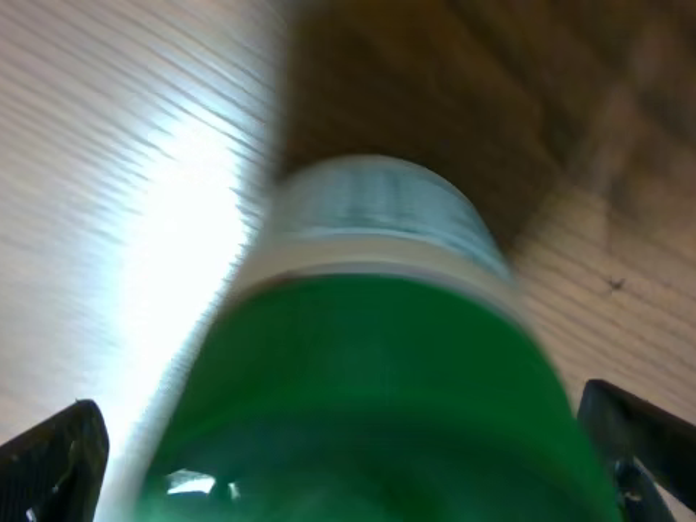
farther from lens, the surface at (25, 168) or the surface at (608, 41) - The surface at (25, 168)
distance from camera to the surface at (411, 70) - 11.0 centimeters
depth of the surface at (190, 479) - 6.1 centimeters
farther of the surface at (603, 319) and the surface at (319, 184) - The surface at (603, 319)
